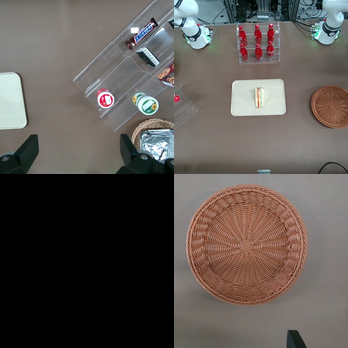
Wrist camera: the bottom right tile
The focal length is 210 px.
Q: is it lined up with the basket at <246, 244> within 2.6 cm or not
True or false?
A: False
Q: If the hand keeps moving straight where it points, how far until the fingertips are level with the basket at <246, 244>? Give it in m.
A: 0.396
